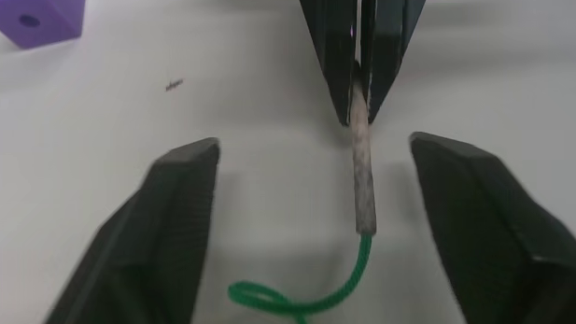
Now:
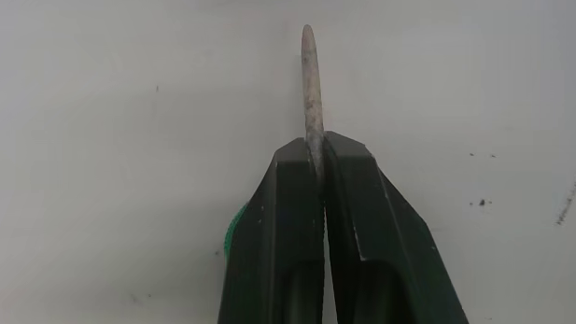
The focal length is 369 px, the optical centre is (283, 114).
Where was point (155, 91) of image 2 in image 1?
hidden
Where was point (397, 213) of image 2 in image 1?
on the gripper
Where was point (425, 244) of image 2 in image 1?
on the gripper
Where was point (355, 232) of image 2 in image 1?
on the gripper
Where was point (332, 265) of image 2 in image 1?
on the gripper
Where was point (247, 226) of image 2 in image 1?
on the gripper
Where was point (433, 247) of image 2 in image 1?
on the gripper
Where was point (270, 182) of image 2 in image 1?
on the gripper
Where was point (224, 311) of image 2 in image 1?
on the gripper
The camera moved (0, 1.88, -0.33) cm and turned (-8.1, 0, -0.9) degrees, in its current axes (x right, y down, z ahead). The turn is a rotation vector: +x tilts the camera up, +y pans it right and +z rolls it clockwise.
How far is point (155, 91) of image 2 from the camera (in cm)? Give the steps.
Match in image 1: hidden, so can't triangulate
Depth by eye ≈ 12.8 cm
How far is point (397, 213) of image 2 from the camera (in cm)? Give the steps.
Match in image 1: it moves with the camera, so can't triangulate
Depth by eye ≈ 6.6 cm
